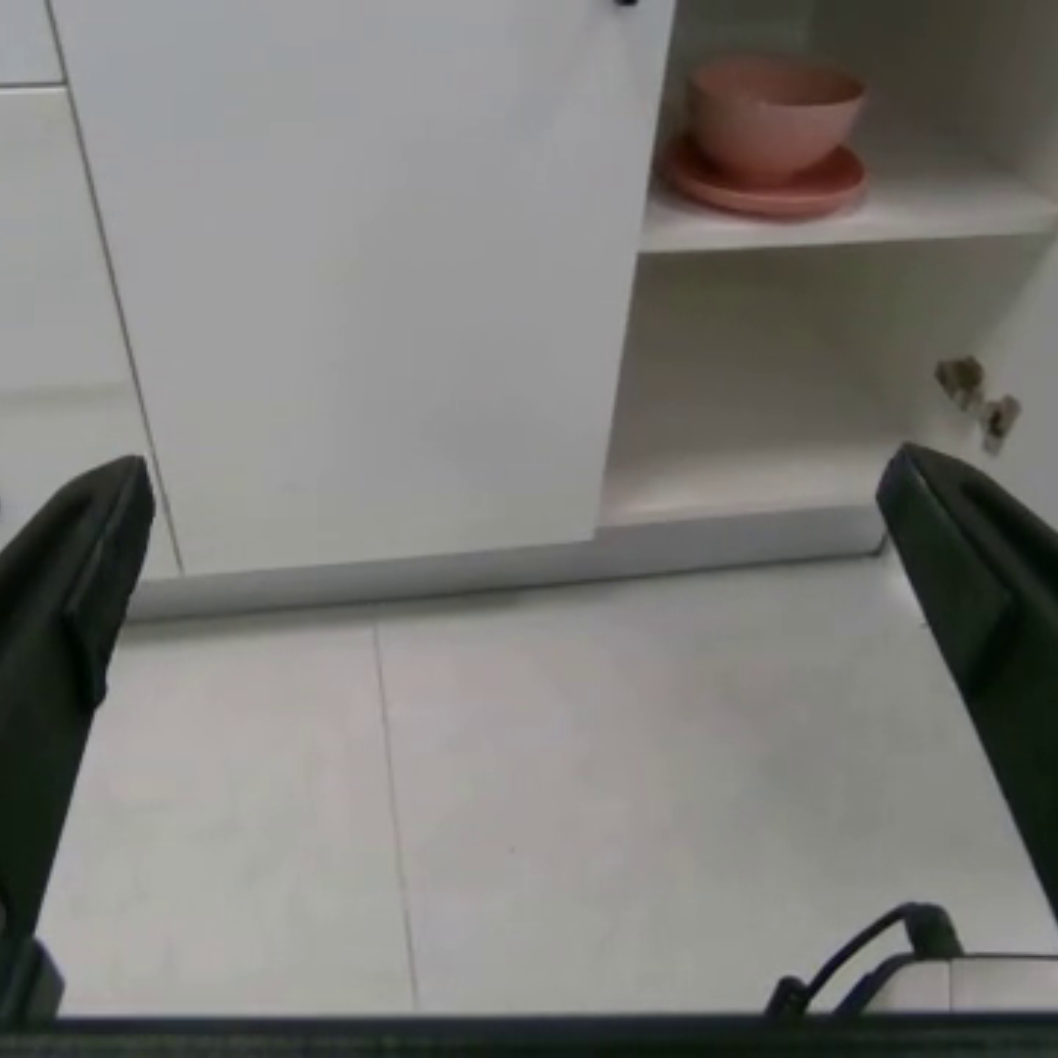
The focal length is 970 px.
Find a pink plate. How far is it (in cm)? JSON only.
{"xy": [827, 189], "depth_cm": 77.9}
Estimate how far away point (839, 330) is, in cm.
109.4
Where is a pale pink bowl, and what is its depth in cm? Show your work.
Location: (783, 133)
Edges: (689, 120), (856, 120)
Apparent span = 856 − 689 = 167 px
Physical span ≈ 13.1 cm
Depth = focal length × physical span ÷ apparent span = 970 × 13.1 ÷ 167 = 76.1 cm
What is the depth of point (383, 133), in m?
0.644
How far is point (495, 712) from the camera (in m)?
0.891
